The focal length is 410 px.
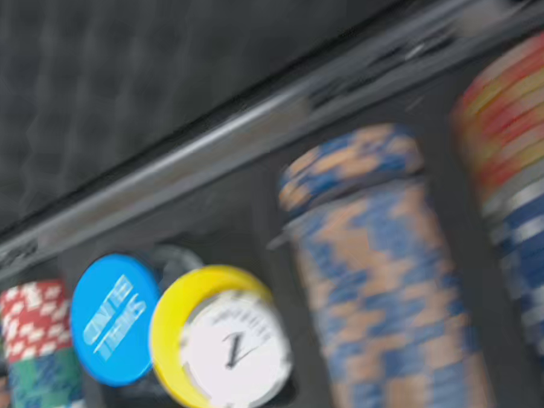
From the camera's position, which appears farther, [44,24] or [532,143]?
[44,24]

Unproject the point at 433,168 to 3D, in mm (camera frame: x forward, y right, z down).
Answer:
(123, 44, -9)

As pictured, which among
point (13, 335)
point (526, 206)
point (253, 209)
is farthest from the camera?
point (13, 335)

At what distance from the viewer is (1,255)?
0.622 ft

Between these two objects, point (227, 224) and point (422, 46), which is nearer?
point (422, 46)

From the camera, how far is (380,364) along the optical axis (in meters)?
0.107

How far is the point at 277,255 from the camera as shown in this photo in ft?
0.444

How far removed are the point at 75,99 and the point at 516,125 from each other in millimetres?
150

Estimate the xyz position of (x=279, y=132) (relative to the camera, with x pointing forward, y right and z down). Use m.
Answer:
(0.142, 0.001, -0.022)

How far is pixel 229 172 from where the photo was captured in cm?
14.8

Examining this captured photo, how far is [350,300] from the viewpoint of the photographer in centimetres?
11.2

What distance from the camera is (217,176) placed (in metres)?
0.150

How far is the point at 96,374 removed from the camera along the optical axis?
156 millimetres

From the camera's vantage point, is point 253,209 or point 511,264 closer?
point 511,264

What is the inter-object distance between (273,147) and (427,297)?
65mm

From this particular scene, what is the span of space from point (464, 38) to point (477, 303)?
6.7 centimetres

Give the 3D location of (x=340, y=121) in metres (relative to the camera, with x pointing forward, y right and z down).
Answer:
(0.136, 0.020, -0.024)

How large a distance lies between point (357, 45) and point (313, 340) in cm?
8.5

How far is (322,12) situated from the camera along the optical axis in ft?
0.443

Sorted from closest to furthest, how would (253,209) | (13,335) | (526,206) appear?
(526,206) → (253,209) → (13,335)

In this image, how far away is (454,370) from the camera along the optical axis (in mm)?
105

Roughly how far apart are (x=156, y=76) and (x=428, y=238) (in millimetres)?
106

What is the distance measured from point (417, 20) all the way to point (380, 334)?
0.269 feet
